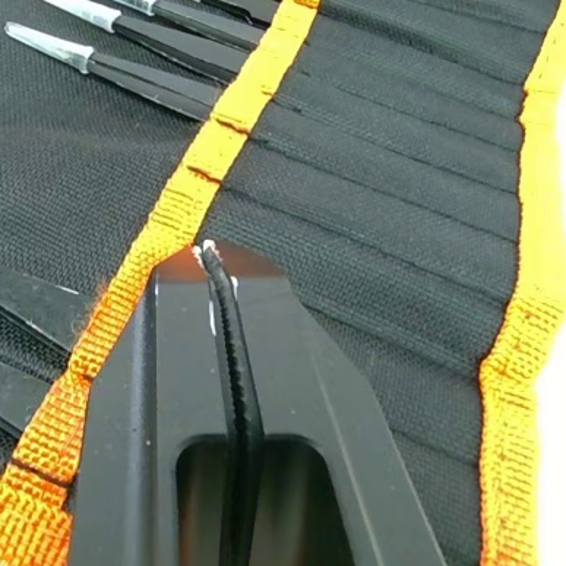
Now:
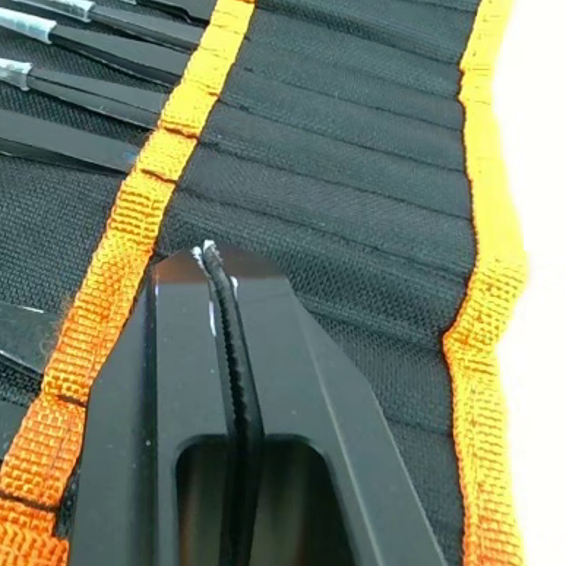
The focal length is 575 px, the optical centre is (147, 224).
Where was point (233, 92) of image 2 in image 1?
[287, 94]
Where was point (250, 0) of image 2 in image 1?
[313, 6]
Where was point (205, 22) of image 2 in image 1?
[266, 24]
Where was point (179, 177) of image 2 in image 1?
[224, 177]
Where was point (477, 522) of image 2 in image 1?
[495, 558]
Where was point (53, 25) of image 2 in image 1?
[117, 15]
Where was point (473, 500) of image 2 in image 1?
[493, 535]
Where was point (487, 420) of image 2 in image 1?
[518, 456]
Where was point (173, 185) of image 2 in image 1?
[217, 184]
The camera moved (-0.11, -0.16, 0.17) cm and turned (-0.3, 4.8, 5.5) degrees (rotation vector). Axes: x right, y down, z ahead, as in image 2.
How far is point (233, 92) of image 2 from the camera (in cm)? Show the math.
Same point in image 1: (287, 94)
Lens distortion: small
With the camera's turn undone = (287, 94) rotated by (0.3, -4.8, -5.5) degrees = (224, 83)
Shift in x = 224 - 233 = -9 px, too small to triangulate
Depth by eye ≈ 14.0 cm
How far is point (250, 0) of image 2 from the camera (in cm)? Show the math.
Same point in image 1: (313, 6)
Lens distortion: small
With the camera's turn undone = (313, 6) rotated by (0.3, -4.8, -5.5) degrees = (241, -6)
Shift in x = 241 - 250 = -9 px, too small to triangulate
Depth by eye ≈ 16.0 cm
